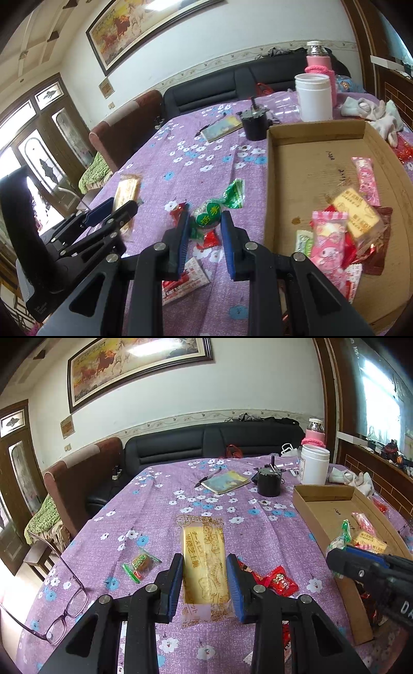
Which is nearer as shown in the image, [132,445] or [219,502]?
[219,502]

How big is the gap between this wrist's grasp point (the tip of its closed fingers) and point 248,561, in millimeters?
104

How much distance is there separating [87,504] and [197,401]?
139.1cm

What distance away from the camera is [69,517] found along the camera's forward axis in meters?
0.904

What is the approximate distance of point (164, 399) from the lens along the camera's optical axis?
1266 mm

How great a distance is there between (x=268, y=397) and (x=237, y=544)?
165.6 cm

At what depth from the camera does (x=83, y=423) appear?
134.6cm

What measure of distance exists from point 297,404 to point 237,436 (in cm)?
85.0

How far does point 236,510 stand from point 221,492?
8.1cm

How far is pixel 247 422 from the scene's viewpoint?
1.244 m

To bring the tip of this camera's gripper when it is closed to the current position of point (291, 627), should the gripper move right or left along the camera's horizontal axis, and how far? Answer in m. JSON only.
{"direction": "right", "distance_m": 0.045}

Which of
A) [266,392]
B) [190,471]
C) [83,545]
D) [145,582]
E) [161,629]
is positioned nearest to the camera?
[161,629]

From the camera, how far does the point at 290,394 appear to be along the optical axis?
3.567 ft

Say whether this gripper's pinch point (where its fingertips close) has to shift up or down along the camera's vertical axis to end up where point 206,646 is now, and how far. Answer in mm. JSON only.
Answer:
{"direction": "down", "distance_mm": 100}

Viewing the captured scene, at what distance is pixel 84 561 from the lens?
22.7 centimetres

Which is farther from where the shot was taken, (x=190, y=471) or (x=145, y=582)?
(x=190, y=471)

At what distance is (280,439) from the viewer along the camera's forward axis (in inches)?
47.68

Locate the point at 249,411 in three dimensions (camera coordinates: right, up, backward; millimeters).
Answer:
(454, 1037, -1283)

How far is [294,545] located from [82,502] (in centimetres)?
141.5

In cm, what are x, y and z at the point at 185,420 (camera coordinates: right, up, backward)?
(-18.6, 97.0, -139.0)

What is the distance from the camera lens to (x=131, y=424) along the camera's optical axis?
1412mm

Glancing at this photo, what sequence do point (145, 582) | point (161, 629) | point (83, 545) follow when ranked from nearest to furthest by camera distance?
point (161, 629), point (145, 582), point (83, 545)

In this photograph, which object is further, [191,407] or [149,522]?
[191,407]

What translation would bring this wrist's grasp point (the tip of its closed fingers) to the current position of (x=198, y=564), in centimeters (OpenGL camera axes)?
(-0.4, -0.2, 1.4)

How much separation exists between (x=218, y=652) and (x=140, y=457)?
1.579 meters

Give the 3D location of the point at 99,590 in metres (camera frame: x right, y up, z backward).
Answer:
(-0.154, -0.109, -0.177)

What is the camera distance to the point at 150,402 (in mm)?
1277
